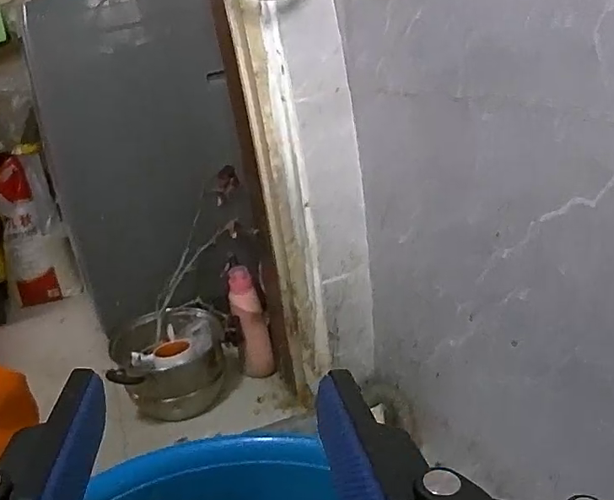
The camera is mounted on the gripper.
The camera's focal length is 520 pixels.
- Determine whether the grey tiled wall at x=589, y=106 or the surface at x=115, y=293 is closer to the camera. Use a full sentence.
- Comparing the grey tiled wall at x=589, y=106 with the surface at x=115, y=293, the nearer to the camera is the grey tiled wall at x=589, y=106.
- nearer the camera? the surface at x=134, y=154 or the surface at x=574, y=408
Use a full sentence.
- Comparing the surface at x=134, y=154 with the surface at x=574, y=408, the nearer to the camera is the surface at x=574, y=408.
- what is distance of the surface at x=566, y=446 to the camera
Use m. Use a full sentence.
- The z-distance from the camera to the surface at x=566, y=446 is 0.503 meters.
